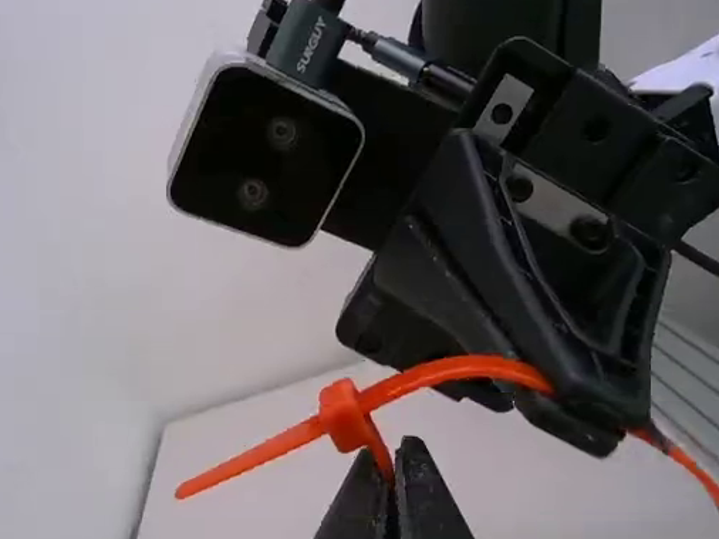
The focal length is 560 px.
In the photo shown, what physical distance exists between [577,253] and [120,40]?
2.508ft

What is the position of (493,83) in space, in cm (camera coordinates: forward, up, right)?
(15.2, 5.2, 3.7)

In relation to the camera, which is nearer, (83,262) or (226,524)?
(226,524)

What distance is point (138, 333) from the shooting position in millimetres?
885

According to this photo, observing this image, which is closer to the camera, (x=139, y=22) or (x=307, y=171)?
(x=307, y=171)

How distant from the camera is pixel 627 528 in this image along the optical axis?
0.544 metres

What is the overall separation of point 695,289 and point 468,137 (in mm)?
1124

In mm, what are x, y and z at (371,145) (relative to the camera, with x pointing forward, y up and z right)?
(163, 36, 4)

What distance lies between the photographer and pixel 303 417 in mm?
866

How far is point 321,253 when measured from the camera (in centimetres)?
88.9

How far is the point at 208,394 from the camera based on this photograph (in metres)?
0.946

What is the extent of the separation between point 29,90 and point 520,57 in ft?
2.561

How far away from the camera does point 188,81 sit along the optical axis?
0.768 meters

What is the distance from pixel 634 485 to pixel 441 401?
28.9cm

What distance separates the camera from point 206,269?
86.7cm

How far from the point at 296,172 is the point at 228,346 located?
31.97 inches

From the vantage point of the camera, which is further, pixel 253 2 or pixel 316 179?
pixel 253 2

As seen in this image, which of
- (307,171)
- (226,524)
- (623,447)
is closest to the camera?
(307,171)

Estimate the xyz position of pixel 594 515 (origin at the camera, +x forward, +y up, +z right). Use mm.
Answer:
(566, -258, 247)

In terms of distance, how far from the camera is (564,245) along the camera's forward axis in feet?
0.439

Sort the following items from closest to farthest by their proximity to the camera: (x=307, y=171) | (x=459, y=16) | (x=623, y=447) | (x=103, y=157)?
(x=307, y=171) → (x=459, y=16) → (x=623, y=447) → (x=103, y=157)

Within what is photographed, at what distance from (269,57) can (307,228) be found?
45 millimetres

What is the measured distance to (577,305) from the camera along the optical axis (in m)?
0.134
